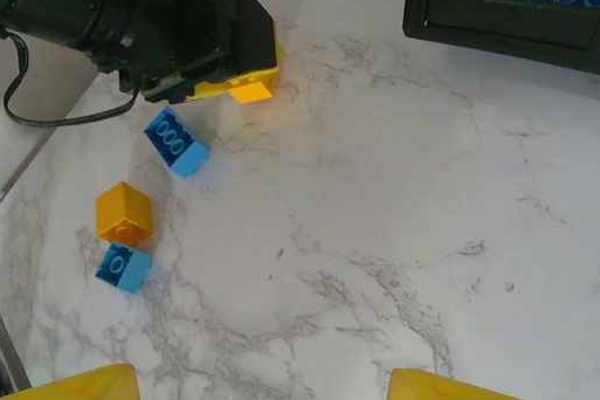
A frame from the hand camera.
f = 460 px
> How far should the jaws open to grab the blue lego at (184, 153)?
2.9 cm.
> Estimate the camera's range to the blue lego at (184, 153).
35.8 cm.
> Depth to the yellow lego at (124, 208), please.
35.6 cm.
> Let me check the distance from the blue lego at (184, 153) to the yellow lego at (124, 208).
6.3 cm.
